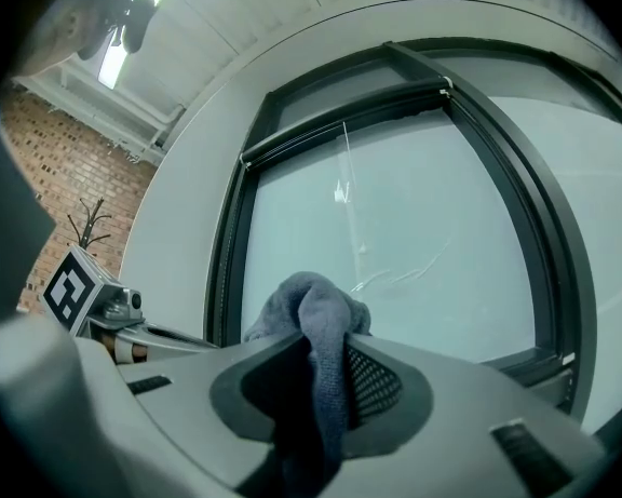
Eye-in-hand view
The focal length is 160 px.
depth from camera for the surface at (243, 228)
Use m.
About 0.583 m
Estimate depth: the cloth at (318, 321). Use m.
About 0.093 m
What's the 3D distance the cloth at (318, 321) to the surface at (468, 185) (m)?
About 0.442 m
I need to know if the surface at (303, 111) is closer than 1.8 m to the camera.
Yes
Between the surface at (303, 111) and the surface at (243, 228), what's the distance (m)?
About 0.893 m
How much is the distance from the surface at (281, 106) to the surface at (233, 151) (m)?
About 0.755 m
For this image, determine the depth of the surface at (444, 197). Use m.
About 0.295 m
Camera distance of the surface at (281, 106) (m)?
About 1.044 m
